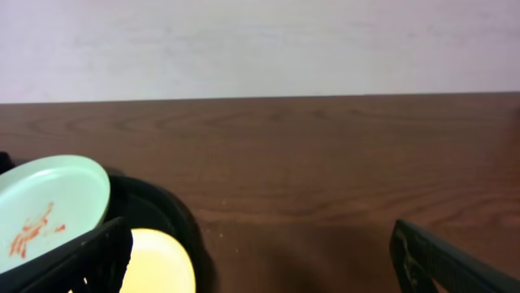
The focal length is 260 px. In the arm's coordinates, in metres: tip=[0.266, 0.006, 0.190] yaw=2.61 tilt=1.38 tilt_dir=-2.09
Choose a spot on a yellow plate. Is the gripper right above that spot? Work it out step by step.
Yellow plate: pixel (158, 260)
Spot straight below the gripper: below the picture
Gap right in the picture ≈ -0.121 m
Gap up in the picture ≈ 0.097 m
Picture right, in the arm's axes = (cos(yaw), sin(yaw)) = (cos(2.61), sin(2.61)) = (-0.862, 0.507)
Picture up, in the arm's axes = (-sin(yaw), cos(yaw)) = (-0.507, -0.862)
Move = gap right · picture right + gap up · picture up = -0.121 · (-0.862, 0.507) + 0.097 · (-0.507, -0.862) = (0.055, -0.145) m
New position = tip + move = (0.266, 0.006) + (0.055, -0.145) = (0.321, -0.139) m
Length of the move = √(0.055² + (-0.145)²) = 0.155 m
Lined up (within 0.02 m)? 0.155 ≥ 0.02, so no
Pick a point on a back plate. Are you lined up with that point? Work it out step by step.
Back plate: pixel (49, 207)
Spot straight below the gripper: below the picture
Gap right in the picture ≈ -0.295 m
Gap up in the picture ≈ 0.176 m
Picture right, in the arm's axes = (cos(yaw), sin(yaw)) = (cos(2.61), sin(2.61)) = (-0.862, 0.507)
Picture up, in the arm's axes = (-sin(yaw), cos(yaw)) = (-0.507, -0.862)
Move = gap right · picture right + gap up · picture up = -0.295 · (-0.862, 0.507) + 0.176 · (-0.507, -0.862) = (0.165, -0.301) m
New position = tip + move = (0.266, 0.006) + (0.165, -0.301) = (0.431, -0.295) m
Length of the move = √(0.165² + (-0.301)²) = 0.343 m
Lined up (within 0.02 m)? 0.343 ≥ 0.02, so no
